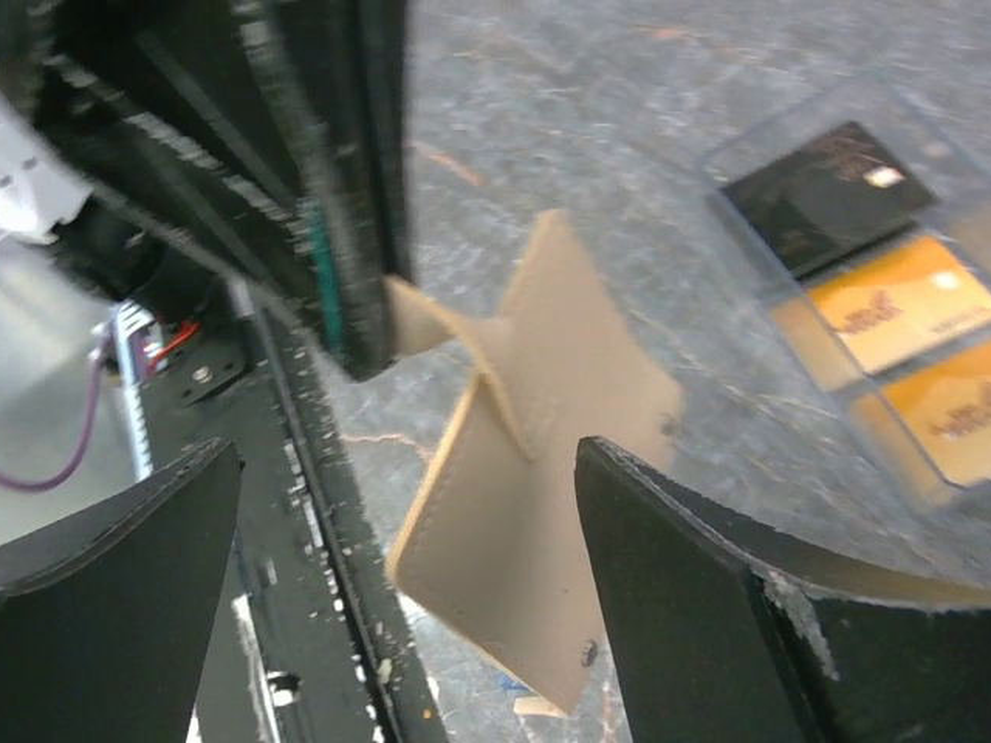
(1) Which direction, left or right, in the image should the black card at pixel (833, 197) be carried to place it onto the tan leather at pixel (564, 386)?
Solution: left
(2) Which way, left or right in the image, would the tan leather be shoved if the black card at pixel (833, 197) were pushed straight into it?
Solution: left
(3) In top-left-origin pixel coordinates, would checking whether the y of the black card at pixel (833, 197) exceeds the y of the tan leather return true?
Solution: no
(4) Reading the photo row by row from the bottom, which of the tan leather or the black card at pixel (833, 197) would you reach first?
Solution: the tan leather
